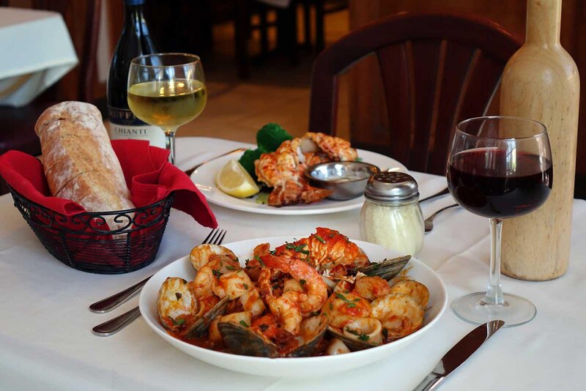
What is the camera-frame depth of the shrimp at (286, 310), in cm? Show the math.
Edge pixels: (284, 292), (295, 335)
Physical size parallel to the image plane ≈ 4.5 cm
Size in pixels = sqrt((295 - 284)^2 + (335 - 292)^2) = 44 px
Focal length ≈ 730 px
Depth = focal length * physical size / size in pixels = 730 * 4.5 / 44 = 74.7 cm
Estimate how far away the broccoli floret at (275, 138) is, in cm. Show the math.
Edge pixels: (258, 149), (286, 130)
Physical size parallel to the image plane ≈ 6.3 cm
Size in pixels = sqrt((286 - 258)^2 + (149 - 130)^2) = 34 px
Depth = focal length * physical size / size in pixels = 730 * 6.3 / 34 = 135.3 cm
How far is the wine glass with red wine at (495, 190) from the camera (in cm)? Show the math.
Edge pixels: (505, 116), (505, 326)
Physical size parallel to the image plane ≈ 24.1 cm
Size in pixels = 326 - 116 = 210 px
Depth = focal length * physical size / size in pixels = 730 * 24.1 / 210 = 83.8 cm
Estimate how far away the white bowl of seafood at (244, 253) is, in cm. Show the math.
Edge pixels: (139, 304), (448, 304)
Physical size parallel to the image plane ≈ 32.8 cm
Size in pixels = 448 - 139 = 309 px
Depth = focal length * physical size / size in pixels = 730 * 32.8 / 309 = 77.5 cm
